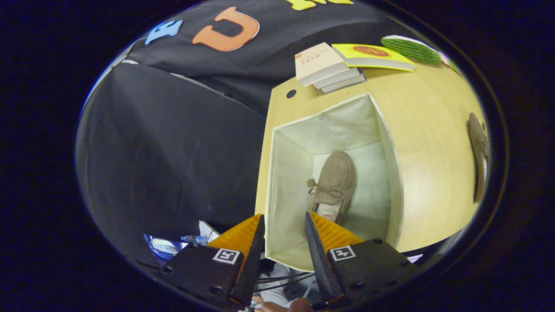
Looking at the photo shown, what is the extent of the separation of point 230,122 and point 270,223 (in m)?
0.829

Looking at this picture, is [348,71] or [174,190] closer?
[348,71]

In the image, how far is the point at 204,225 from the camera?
2.466ft

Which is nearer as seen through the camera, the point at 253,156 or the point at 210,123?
the point at 210,123

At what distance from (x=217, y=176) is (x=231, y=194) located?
0.180 metres

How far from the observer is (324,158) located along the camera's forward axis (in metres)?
0.362

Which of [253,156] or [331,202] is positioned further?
[253,156]

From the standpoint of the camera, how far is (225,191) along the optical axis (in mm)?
882

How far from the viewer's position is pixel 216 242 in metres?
0.087

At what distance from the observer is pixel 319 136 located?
280mm

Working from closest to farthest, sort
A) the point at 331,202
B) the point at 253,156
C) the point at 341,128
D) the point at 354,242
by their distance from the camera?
1. the point at 354,242
2. the point at 341,128
3. the point at 331,202
4. the point at 253,156

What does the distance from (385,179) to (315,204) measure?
6.85 inches

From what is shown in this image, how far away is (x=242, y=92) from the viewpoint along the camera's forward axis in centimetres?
82.4

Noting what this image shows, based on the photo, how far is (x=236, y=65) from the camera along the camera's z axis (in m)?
0.595

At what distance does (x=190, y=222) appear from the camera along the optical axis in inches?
28.11

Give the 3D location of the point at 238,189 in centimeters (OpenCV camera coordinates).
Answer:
(-31.1, 22.5, 94.3)

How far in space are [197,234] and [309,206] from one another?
0.913 metres

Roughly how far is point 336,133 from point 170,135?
826 millimetres

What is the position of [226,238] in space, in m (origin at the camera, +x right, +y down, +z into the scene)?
(-0.047, 0.074, 0.095)

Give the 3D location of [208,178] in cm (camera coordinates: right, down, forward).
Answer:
(-46.3, 12.1, 80.1)

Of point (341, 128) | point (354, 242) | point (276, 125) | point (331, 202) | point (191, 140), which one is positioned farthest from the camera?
point (191, 140)

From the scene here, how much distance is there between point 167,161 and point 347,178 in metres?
0.861

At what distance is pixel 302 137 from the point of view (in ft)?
0.947
